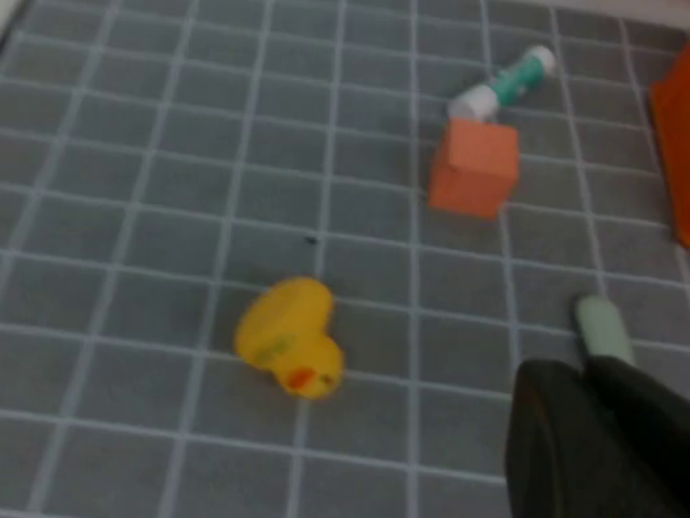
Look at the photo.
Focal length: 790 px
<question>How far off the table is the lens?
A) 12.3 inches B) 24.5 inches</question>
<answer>A</answer>
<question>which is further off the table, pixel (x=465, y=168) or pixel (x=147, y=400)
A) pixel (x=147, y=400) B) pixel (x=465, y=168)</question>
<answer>B</answer>
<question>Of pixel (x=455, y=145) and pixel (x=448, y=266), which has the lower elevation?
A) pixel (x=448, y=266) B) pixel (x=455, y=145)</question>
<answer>A</answer>
